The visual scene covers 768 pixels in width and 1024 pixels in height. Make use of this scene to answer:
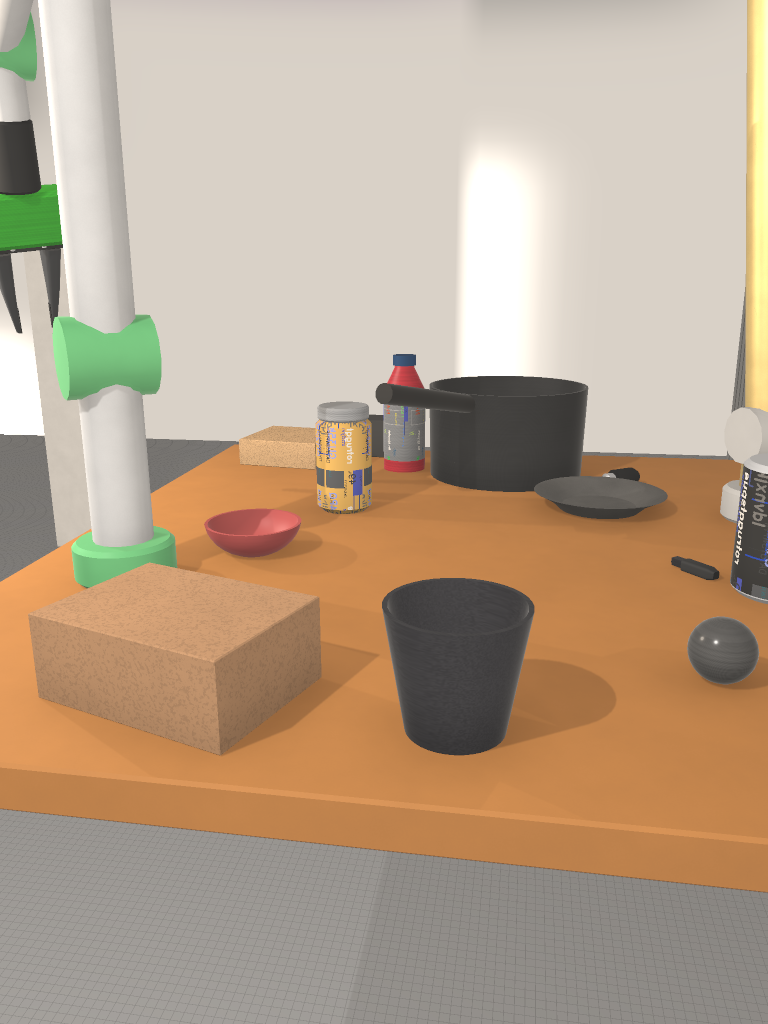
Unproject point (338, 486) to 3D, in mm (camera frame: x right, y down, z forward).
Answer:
(-49, -27, 909)

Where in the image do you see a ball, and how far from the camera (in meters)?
(723, 650), 0.521 meters

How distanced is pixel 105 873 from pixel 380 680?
1.315m

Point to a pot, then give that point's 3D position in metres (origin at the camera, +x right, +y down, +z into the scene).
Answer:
[499, 429], at (0.136, -0.097, 0.992)

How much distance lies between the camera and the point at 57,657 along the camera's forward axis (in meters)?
0.509

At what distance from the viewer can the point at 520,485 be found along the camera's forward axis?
1.009 metres

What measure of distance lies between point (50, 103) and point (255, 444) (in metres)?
0.571

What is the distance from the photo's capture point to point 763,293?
840mm

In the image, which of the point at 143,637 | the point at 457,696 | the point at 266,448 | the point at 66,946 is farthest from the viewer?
the point at 66,946

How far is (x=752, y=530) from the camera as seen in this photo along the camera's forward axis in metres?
0.665

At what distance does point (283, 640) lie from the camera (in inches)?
19.89

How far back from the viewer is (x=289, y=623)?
1.669 ft

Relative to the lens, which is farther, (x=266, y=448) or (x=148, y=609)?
(x=266, y=448)

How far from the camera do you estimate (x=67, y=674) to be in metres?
0.508

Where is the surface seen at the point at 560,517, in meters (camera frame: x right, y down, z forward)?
(0.190, 0.006, 0.907)

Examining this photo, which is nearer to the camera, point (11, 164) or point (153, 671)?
point (153, 671)

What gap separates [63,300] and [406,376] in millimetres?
2538

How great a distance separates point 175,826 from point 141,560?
293mm

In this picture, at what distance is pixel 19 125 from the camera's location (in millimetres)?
865
